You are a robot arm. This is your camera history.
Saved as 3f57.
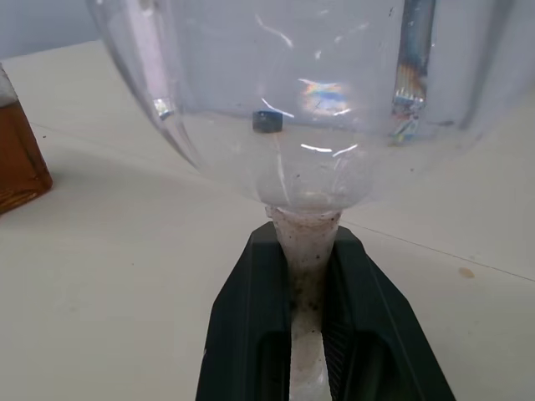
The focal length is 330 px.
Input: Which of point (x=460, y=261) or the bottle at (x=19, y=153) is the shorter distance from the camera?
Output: Closer: point (x=460, y=261)
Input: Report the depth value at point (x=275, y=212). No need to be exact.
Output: Its depth is about 7 cm.
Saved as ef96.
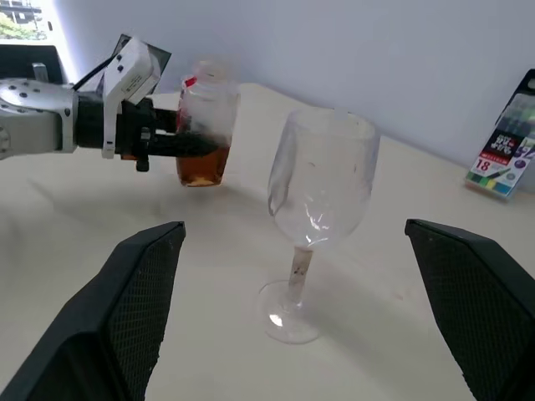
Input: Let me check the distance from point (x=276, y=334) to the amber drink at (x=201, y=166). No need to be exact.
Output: approx 21 cm
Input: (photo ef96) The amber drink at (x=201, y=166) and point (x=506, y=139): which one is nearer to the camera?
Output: It's the amber drink at (x=201, y=166).
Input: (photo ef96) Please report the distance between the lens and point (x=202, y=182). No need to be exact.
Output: The camera is 40 cm from point (x=202, y=182).
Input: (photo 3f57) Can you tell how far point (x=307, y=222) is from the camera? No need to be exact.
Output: Roughly 7 cm.
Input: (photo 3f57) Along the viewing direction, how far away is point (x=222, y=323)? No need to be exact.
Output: I'd estimate 6 cm.
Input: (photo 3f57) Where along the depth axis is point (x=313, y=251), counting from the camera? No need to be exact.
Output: The depth is 7 cm.
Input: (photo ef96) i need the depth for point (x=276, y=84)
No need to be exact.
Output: About 81 cm.
